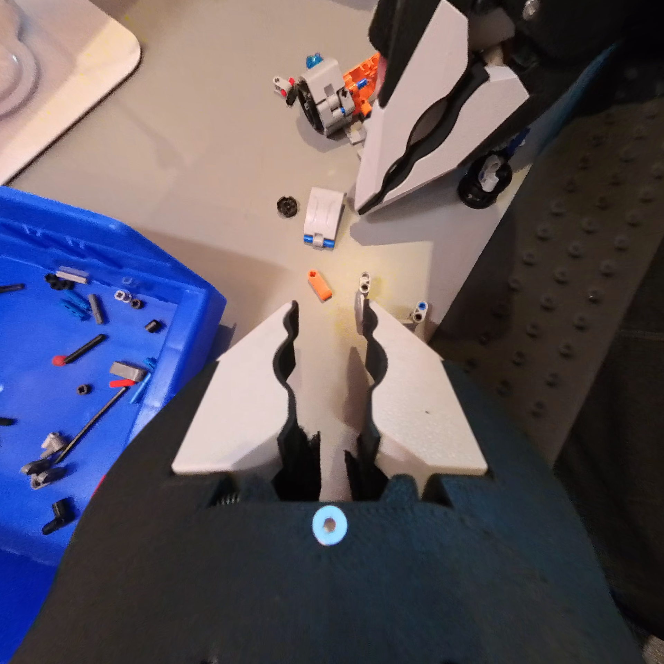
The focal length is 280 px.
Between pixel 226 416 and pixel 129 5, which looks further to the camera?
pixel 129 5

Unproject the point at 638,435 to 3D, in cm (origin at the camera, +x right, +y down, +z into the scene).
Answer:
(20.1, 6.8, 18.3)

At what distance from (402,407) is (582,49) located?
0.172 meters

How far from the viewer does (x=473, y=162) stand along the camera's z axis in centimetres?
20.1

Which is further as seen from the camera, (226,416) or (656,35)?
(656,35)

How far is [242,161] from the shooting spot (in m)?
0.229

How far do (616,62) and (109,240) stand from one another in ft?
1.219

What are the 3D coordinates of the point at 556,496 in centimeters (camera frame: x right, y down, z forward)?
(4.6, 3.4, 5.7)

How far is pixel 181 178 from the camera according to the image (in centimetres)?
22.7

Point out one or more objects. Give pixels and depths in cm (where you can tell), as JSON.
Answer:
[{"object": "curved grey beam", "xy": [361, 298]}, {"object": "grey table", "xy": [201, 136], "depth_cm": 23.3}]

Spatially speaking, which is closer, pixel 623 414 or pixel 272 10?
pixel 623 414

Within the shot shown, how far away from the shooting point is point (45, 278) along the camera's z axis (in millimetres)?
205

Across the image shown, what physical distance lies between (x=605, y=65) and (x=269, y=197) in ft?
0.919

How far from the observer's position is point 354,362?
0.200m

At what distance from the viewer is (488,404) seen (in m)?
0.077

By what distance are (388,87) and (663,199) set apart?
0.216 meters

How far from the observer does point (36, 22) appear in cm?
25.1

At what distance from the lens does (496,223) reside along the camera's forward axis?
0.216m
